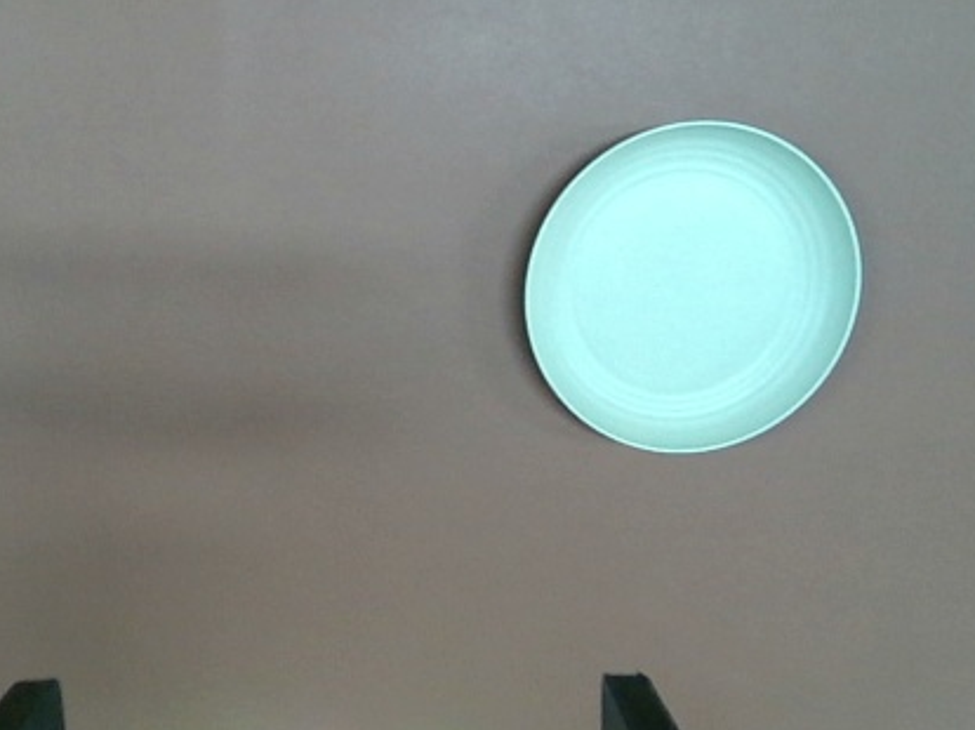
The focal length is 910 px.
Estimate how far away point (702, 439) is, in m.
0.634
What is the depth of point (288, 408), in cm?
64.9
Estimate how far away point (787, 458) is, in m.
0.655
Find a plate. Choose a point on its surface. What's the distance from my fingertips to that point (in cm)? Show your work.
Where the fingertips would meet: pixel (334, 693), depth: about 16.4 cm
Plate: pixel (695, 262), depth: about 61.7 cm
Forward = object depth - fingertip depth = 61.7 - 16.4 = 45.3 cm
Right of the fingertips: about 21.5 cm
Down from the fingertips: about -12.7 cm
Distance = sqrt(forward^2 + right^2 + down^2) = sqrt(45.3^2 + 21.5^2 + (-12.7)^2) = 51.7 cm
